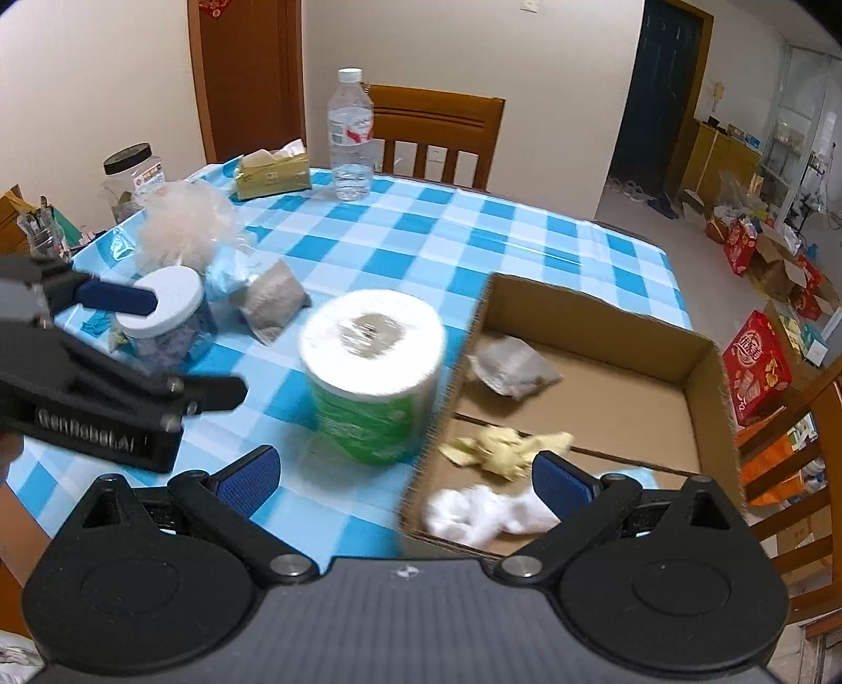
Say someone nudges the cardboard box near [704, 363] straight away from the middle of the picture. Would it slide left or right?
right
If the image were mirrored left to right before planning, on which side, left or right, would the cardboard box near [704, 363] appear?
left
